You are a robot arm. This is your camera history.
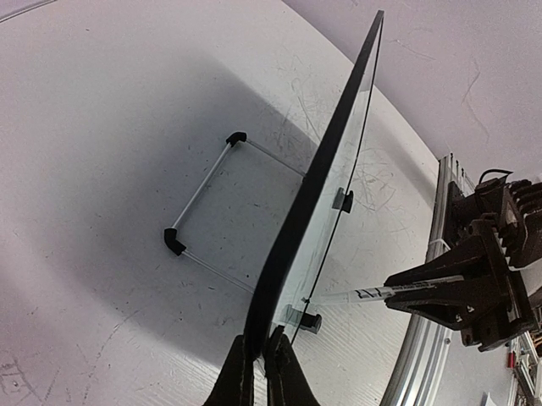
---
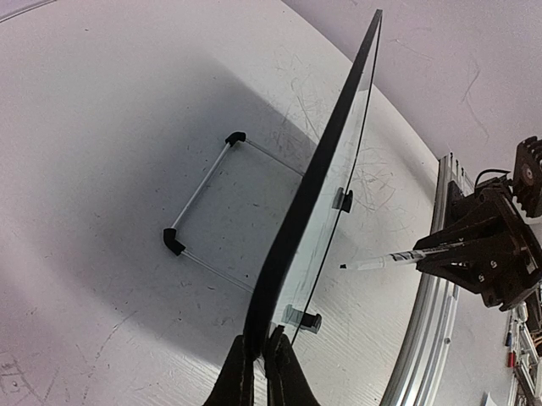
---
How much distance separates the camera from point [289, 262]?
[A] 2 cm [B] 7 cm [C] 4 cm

[B]

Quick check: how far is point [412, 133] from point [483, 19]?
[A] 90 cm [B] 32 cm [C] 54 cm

[B]

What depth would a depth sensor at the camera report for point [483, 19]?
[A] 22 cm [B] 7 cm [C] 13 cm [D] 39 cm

[D]

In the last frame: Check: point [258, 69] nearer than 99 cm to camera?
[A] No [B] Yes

[B]

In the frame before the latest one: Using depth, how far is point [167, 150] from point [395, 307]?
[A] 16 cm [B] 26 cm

[B]

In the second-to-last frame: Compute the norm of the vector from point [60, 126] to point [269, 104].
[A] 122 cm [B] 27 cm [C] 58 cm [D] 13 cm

[B]

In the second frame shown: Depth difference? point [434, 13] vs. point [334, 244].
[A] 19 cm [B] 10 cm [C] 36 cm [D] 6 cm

[B]

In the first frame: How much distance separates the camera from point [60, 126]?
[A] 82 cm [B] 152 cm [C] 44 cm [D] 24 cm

[D]

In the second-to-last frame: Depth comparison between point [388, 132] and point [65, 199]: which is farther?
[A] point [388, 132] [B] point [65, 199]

[A]

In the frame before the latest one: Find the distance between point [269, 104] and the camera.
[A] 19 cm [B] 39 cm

[B]

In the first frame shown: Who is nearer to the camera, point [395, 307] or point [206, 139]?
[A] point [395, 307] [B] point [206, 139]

[A]

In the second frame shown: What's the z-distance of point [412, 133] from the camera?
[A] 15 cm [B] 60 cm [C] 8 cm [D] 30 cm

[B]

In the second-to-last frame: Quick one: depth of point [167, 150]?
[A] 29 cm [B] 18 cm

[A]

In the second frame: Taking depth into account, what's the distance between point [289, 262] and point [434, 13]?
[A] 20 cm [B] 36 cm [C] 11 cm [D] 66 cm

[D]

